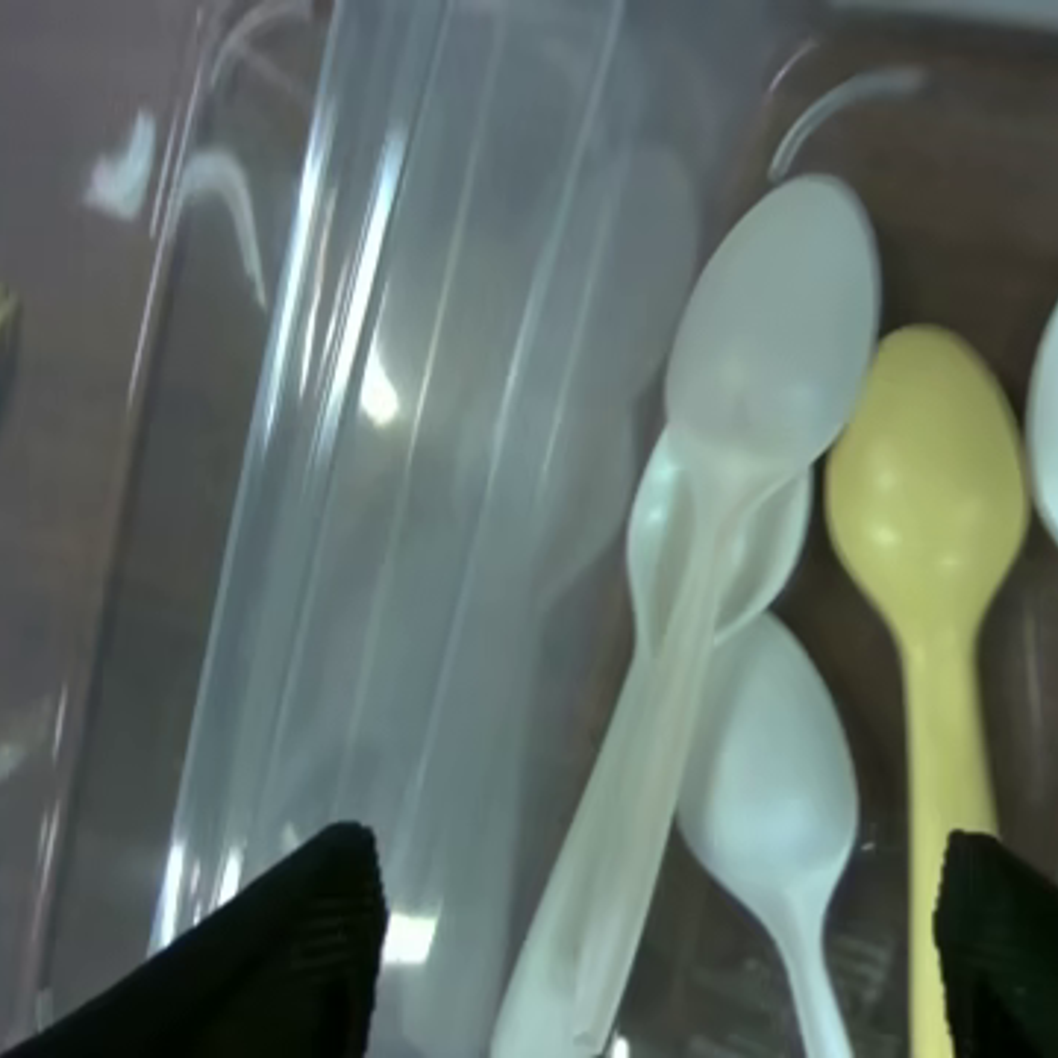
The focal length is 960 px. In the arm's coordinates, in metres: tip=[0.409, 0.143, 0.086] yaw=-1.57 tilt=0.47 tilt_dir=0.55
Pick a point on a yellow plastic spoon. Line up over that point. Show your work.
Yellow plastic spoon: pixel (924, 483)
Where the gripper would land: (784, 693)
Error right in the picture ≈ 0.026 m
Error up in the picture ≈ 0.041 m
Picture right, in the arm's axes = (cos(yaw), sin(yaw)) = (cos(-1.57), sin(-1.57)) = (0.001, -1.000)
Picture up, in the arm's axes = (-sin(yaw), cos(yaw)) = (1.000, 0.001)
Move = error right × picture right + error up × picture up = 0.026 × (0.001, -1.000) + 0.041 × (1.000, 0.001) = (0.041, -0.026) m
Target = tip + move = (0.409, 0.143) + (0.041, -0.026) = (0.450, 0.117) m
Distance to move = √(0.041² + (-0.026)²) = 0.049 m
Lined up already (within 0.02 m)? 0.049 ≥ 0.02, so no
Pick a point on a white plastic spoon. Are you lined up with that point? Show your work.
White plastic spoon: pixel (768, 794)
Where the gripper would land: (784, 693)
Error right in the picture ≈ -0.003 m
Error up in the picture ≈ -0.020 m
Picture right, in the arm's axes = (cos(yaw), sin(yaw)) = (cos(-1.57), sin(-1.57)) = (0.001, -1.000)
Picture up, in the arm's axes = (-sin(yaw), cos(yaw)) = (1.000, 0.001)
Move = error right × picture right + error up × picture up = -0.003 × (0.001, -1.000) + (-0.020) × (1.000, 0.001) = (-0.020, 0.003) m
Target = tip + move = (0.409, 0.143) + (-0.020, 0.003) = (0.389, 0.146) m
Distance to move = √((-0.020)² + 0.003²) = 0.02022 m
Lined up (within 0.02 m)? 0.02022 ≥ 0.02, so no
